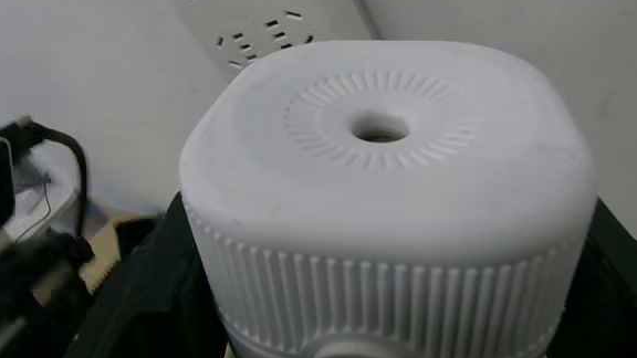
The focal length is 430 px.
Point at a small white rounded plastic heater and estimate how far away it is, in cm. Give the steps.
Position in the image: (389, 196)
Edges: (189, 218), (589, 218)
Span in the image = 589 - 189 = 400 px
True span ≈ 5.3 cm
Depth = focal length * true span / span in the image = 430 * 5.3 / 400 = 5.7 cm
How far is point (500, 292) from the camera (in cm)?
5.3
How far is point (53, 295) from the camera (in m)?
0.167
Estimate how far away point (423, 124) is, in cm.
6.5
